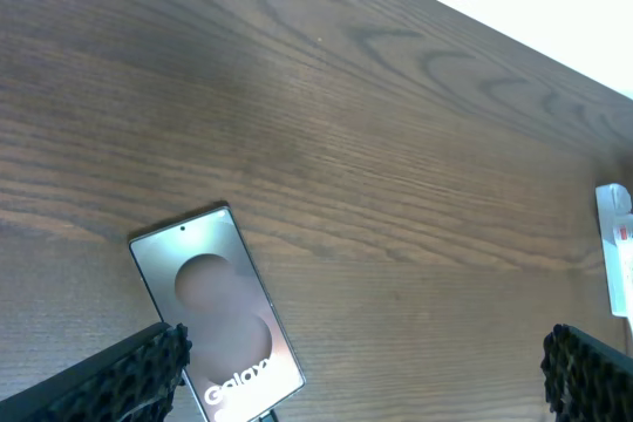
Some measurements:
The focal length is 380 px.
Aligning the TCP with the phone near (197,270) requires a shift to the left.
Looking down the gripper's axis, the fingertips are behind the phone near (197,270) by 0.170 meters.
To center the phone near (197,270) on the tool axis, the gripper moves 0.129 meters to the left and 0.096 meters down.
